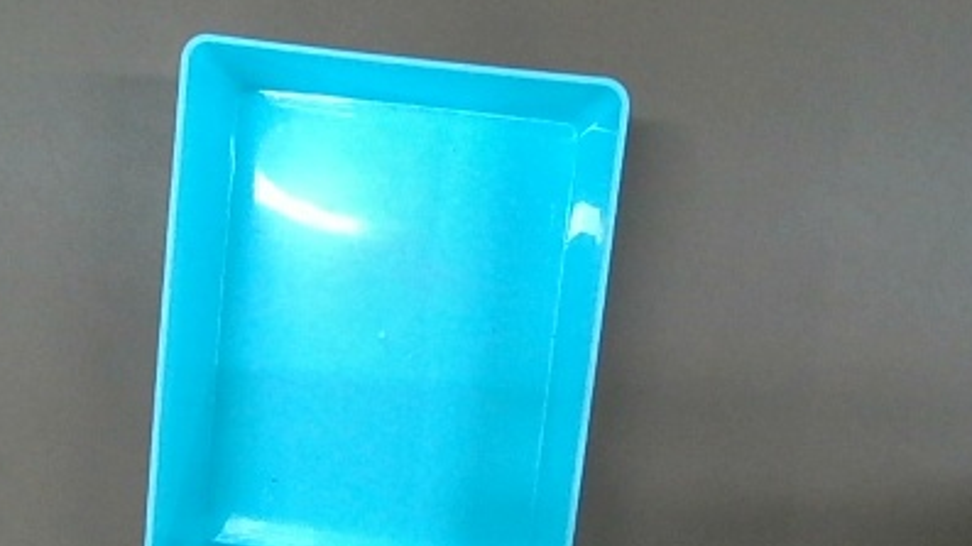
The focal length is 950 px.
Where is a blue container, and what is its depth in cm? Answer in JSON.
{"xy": [390, 255], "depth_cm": 61.6}
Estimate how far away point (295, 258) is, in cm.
61.5
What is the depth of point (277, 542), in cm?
63.8
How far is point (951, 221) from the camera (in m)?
0.619
